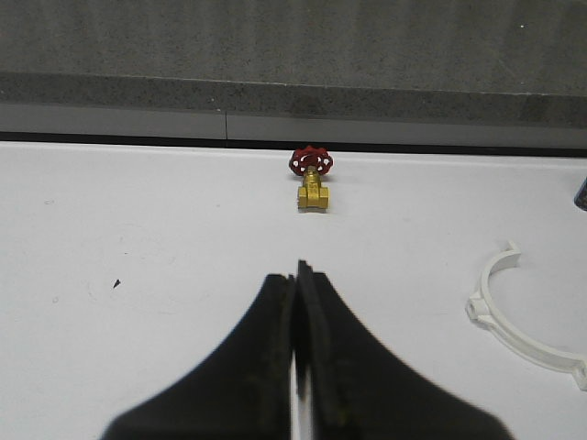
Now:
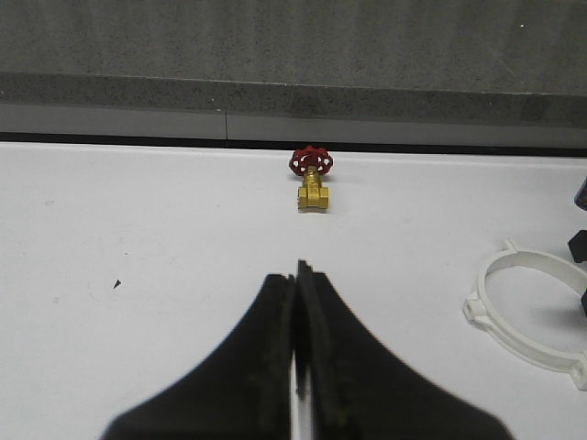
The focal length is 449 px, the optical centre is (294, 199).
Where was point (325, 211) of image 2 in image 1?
[324, 211]
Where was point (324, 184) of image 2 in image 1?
[324, 184]
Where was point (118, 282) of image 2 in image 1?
[118, 282]
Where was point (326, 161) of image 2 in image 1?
[325, 161]
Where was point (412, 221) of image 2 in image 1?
[412, 221]
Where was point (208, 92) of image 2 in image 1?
[208, 92]
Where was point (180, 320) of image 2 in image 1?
[180, 320]
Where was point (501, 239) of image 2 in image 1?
[503, 240]
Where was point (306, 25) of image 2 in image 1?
[306, 25]
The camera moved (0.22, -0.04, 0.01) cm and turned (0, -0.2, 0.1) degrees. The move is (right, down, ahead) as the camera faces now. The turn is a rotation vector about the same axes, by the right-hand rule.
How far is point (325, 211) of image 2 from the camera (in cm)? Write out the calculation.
In image 1: (324, 211)
Lens distortion: small
Corrected for the turn = (324, 211) rotated by (0, 0.2, -0.1) degrees = (326, 211)
Shift in x = 326 - 325 = 1 px, too small to triangulate
Depth by eye ~ 50.9 cm
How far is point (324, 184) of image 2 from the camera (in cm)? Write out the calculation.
In image 1: (324, 184)
Lens distortion: small
Corrected for the turn = (324, 184) rotated by (0, 0.2, -0.1) degrees = (326, 184)
Shift in x = 326 - 324 = 2 px, too small to triangulate
Depth by eye ~ 54.6 cm
